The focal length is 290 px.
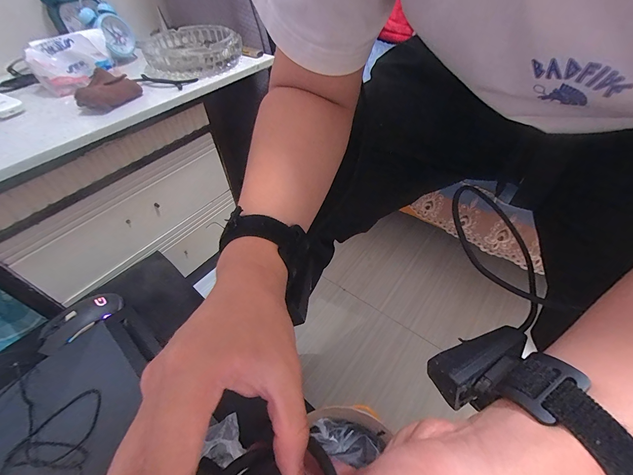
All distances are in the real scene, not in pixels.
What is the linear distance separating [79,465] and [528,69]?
59.0 cm

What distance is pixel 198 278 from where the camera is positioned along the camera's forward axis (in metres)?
0.826

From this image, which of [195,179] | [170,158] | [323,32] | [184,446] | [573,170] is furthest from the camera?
[195,179]

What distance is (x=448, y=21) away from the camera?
218 millimetres

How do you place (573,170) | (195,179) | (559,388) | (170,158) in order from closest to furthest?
(559,388) → (573,170) → (170,158) → (195,179)

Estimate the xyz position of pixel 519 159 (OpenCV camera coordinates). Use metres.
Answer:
(0.247, -0.095, 0.354)

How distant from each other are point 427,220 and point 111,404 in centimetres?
67.7

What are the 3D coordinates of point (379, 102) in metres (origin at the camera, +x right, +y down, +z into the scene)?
(0.085, -0.183, 0.396)

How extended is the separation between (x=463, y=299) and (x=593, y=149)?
554mm

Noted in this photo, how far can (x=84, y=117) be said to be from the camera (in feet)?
1.488

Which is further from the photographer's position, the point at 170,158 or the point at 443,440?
the point at 170,158

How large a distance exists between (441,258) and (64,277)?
2.972ft

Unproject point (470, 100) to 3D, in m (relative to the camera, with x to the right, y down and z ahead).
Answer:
(0.193, -0.173, 0.367)

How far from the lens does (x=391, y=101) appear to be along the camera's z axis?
1.291ft

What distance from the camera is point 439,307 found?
771 millimetres

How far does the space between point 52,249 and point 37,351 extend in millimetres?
165

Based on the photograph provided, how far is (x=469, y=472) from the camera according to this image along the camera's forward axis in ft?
0.439

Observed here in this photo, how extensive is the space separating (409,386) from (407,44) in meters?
0.647

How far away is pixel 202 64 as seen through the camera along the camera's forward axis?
0.539m

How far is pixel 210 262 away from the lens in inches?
32.56

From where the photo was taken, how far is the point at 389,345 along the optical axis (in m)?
0.707

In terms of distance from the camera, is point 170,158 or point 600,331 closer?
point 600,331

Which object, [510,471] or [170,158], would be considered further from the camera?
[170,158]
